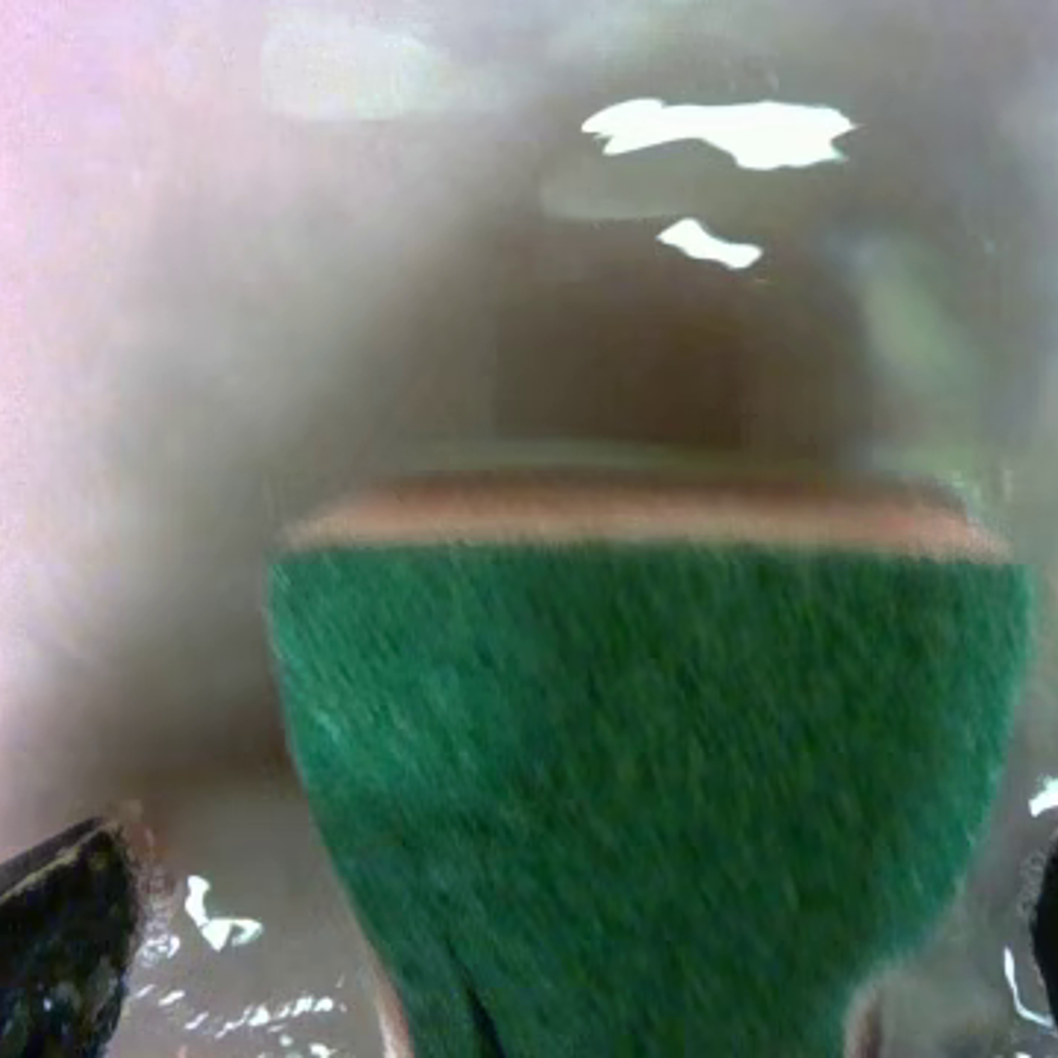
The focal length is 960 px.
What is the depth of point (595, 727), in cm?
6.8
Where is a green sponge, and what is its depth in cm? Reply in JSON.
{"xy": [645, 745], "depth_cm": 6.8}
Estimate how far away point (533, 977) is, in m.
0.073
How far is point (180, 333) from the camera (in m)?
0.090
